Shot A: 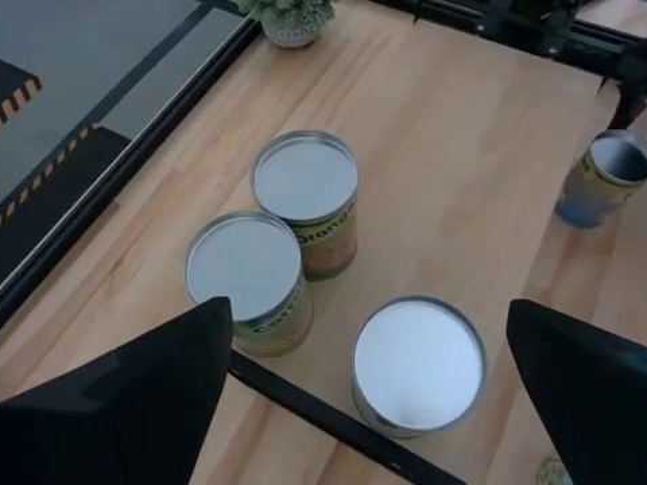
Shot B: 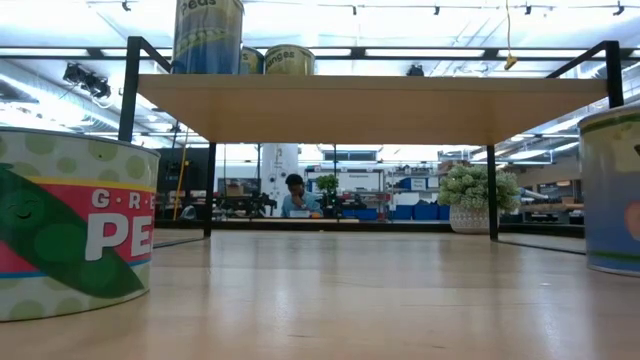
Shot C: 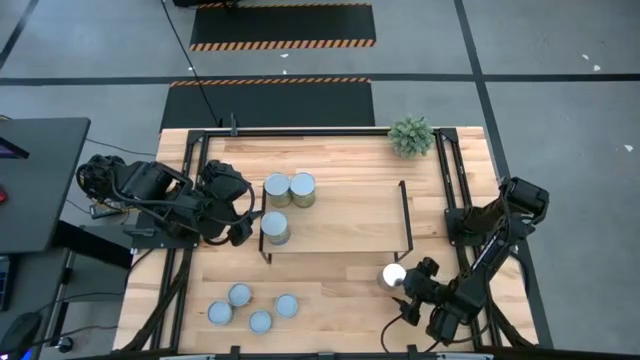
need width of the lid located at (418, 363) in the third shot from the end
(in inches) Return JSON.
{"result_in": 2.7}
